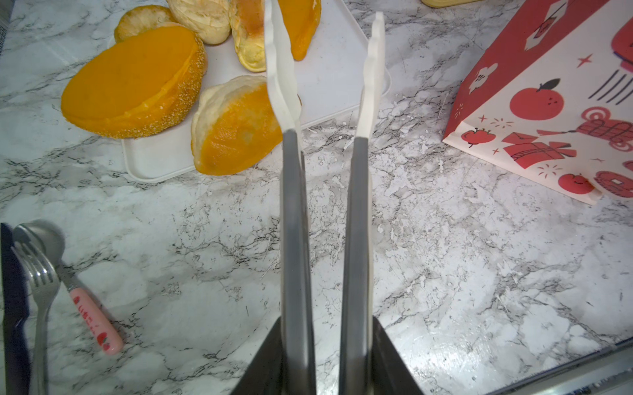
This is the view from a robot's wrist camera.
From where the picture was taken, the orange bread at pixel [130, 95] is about 24.6 centimetres away.
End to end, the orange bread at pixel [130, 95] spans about 16.8 centimetres.
